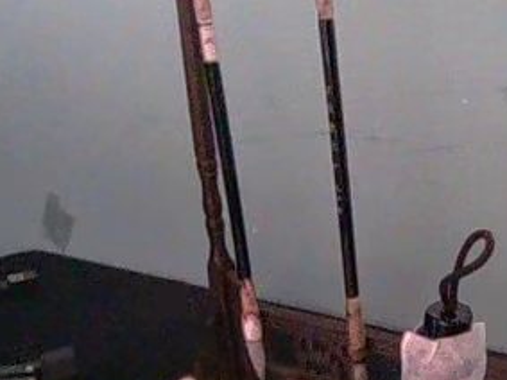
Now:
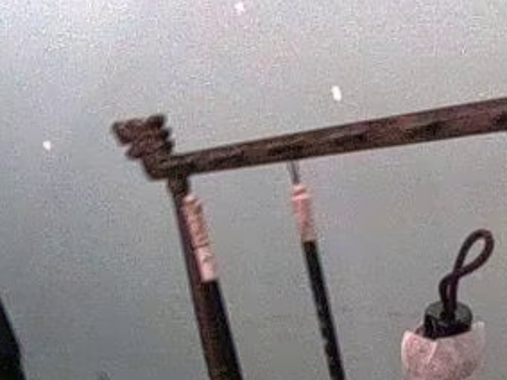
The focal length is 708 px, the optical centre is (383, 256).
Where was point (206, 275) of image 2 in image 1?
[208, 56]
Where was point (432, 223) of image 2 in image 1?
[424, 45]
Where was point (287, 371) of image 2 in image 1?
[254, 197]
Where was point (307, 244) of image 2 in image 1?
[324, 23]
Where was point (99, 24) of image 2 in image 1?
out of view
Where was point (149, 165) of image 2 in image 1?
out of view
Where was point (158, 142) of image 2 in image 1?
out of view
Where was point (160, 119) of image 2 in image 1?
out of view
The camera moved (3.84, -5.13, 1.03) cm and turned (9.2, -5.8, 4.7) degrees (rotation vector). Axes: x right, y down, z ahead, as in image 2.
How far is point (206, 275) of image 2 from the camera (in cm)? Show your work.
In image 1: (208, 56)
Lens distortion: small
Without the rotation = (208, 56) rotated by (-9.2, 5.8, -4.7) degrees = (276, 188)
Shift in y = 188 − 275 = -87 px
Pixels from centre = 188 − 256 = -68 px
Depth = (focal length × move down − pixels from centre × move ahead) / shift = (708 × (-5.13) − (-68) × 1.03) / (-87) = (-3632.04 − (-70.04)) / (-87) = -3562 / (-87) = 40.9 cm
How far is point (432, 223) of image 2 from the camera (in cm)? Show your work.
In image 1: (424, 45)
Lens distortion: small
Without the rotation = (424, 45) rotated by (-9.2, 5.8, -4.7) degrees = (481, 157)
Shift in y = 157 − 223 = -66 px
Pixels from centre = 157 − 256 = -99 px
Depth = (focal length × move down − pixels from centre × move ahead) / shift = (708 × (-5.13) − (-99) × 1.03) / (-66) = (-3632.04 − (-101.97)) / (-66) = -3530.07 / (-66) = 53.5 cm
